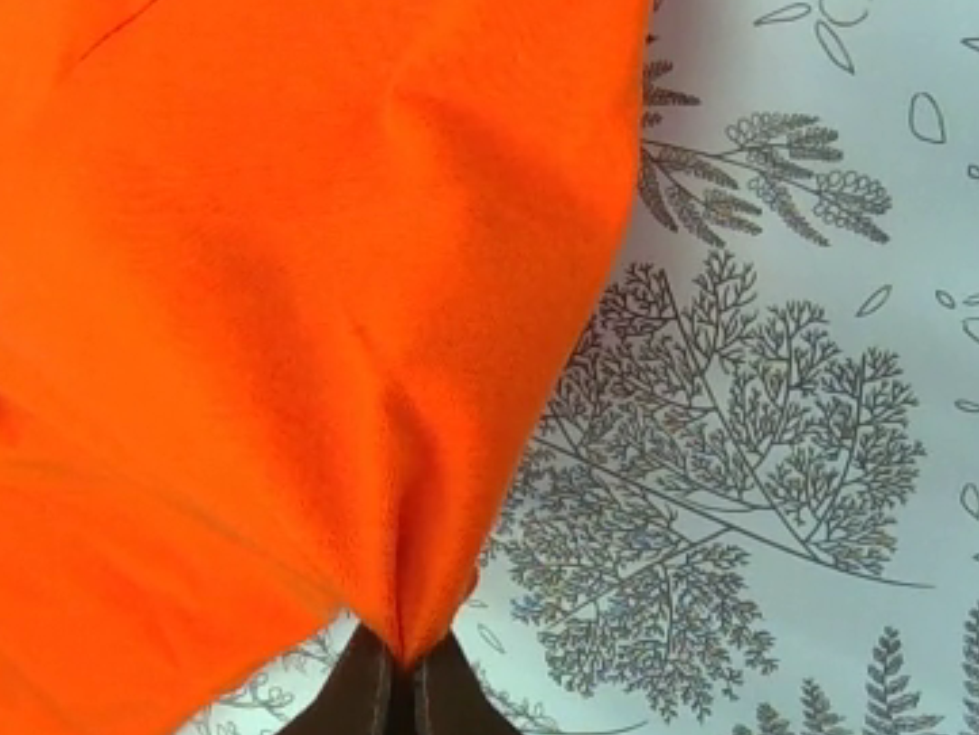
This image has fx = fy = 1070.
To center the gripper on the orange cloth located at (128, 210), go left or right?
left

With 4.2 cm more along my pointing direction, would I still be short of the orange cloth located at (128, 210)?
Yes

